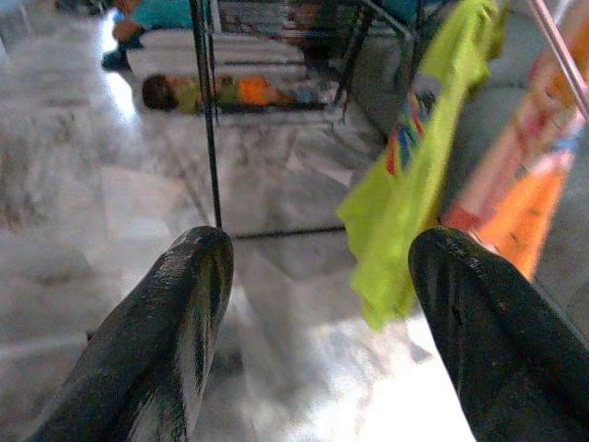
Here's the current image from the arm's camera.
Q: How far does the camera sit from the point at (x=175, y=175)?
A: 1245 mm
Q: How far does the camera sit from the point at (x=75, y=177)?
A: 1195 mm
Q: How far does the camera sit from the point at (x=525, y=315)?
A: 62 mm
